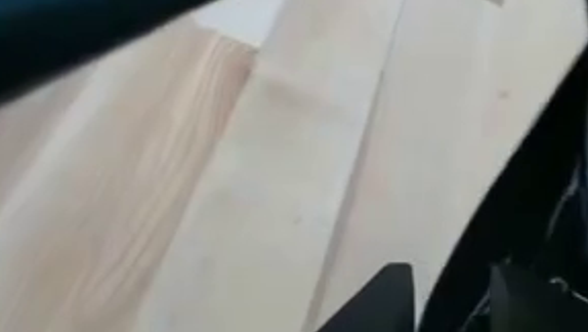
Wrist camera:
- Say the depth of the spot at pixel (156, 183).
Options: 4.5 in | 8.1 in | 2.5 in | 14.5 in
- 8.1 in
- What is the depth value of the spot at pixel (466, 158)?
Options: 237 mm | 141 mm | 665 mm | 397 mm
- 237 mm
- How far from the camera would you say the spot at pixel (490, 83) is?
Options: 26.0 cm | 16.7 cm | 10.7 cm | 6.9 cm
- 26.0 cm
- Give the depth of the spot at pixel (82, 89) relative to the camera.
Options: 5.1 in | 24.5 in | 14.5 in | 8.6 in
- 8.6 in
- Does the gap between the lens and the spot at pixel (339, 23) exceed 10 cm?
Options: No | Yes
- Yes
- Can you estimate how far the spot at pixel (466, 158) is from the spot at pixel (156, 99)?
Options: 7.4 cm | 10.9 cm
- 10.9 cm
